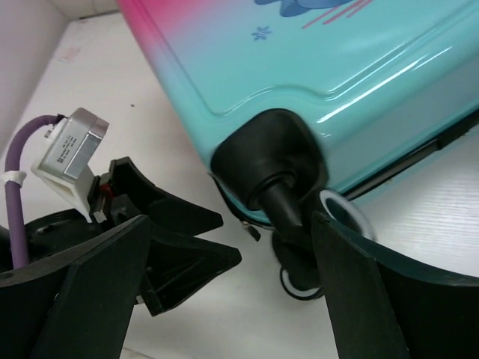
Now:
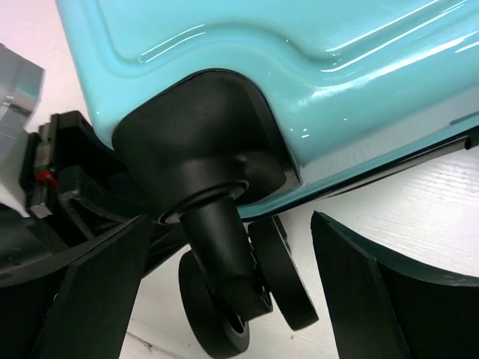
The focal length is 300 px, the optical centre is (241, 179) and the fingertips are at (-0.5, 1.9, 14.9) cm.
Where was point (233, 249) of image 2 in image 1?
[292, 211]
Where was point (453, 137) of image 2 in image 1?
[426, 139]
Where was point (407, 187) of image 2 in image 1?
[416, 201]
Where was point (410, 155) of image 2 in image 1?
[404, 156]
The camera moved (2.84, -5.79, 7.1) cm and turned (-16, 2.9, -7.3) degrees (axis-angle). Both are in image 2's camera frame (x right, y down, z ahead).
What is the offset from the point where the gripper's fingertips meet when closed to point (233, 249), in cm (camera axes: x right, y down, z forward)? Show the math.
Match in image 1: (292, 211)
Lens distortion: small
Corrected for the turn = (292, 211) rotated by (16, -2.9, 7.3) degrees = (278, 132)
Disparity in y = 132 - 249 = -117 px
Pixels from centre = 132 - 179 = -47 px
Depth = (focal length × move down - pixels from centre × move ahead) / disparity = (300 × (-5.79) - (-47) × 7.1) / (-117) = (-1737 - (-333.7)) / (-117) = -1403.3 / (-117) = 12.0 cm
Right of the camera = (x - centre x) × depth / focal length = (233 - 241) × 12.0 / 300 = -0.3 cm
Down from the camera = (y - centre y) × depth / focal length = (249 - 179) × 12.0 / 300 = 2.8 cm
Offset = (right, down, depth) - fingertips = (-0.3, 2.8, 12.0) - (-0.5, 1.9, 14.9) = (0.2, 0.9, -2.9) cm
Between the fingers? maybe
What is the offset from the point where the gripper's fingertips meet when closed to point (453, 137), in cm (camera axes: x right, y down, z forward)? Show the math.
Match in image 1: (426, 139)
Lens distortion: small
Corrected for the turn = (426, 139) rotated by (16, -2.9, 7.3) degrees = (426, 76)
Disparity in y = 76 - 137 = -61 px
Pixels from centre = 76 - 179 = -103 px
Depth = (focal length × move down - pixels from centre × move ahead) / disparity = (300 × (-5.79) - (-103) × 7.1) / (-61) = (-1737 - (-731.3)) / (-61) = -1005.7 / (-61) = 16.5 cm
Right of the camera = (x - centre x) × depth / focal length = (453 - 241) × 16.5 / 300 = 11.7 cm
Down from the camera = (y - centre y) × depth / focal length = (137 - 179) × 16.5 / 300 = -2.3 cm
Offset = (right, down, depth) - fingertips = (11.7, -2.3, 16.5) - (-0.5, 1.9, 14.9) = (12.2, -4.2, 1.6) cm
Between the fingers? no
